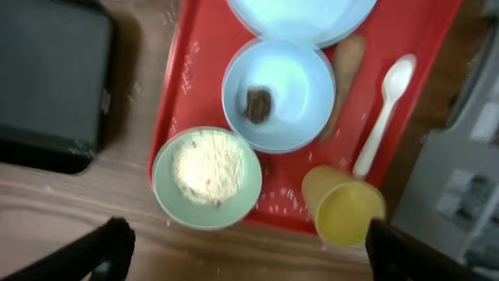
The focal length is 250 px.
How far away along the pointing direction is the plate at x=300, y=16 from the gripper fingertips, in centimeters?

25.0 centimeters.

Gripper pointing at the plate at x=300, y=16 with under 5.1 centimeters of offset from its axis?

Nope.

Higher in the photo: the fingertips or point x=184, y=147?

Point x=184, y=147.

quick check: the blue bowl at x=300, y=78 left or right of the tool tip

Right.

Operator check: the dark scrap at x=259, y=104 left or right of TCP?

Right.

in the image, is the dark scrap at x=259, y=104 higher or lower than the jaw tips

Higher.

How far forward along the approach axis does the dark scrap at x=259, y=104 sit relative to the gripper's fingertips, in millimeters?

209 millimeters.

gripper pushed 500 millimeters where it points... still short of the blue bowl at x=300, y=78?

Nope.

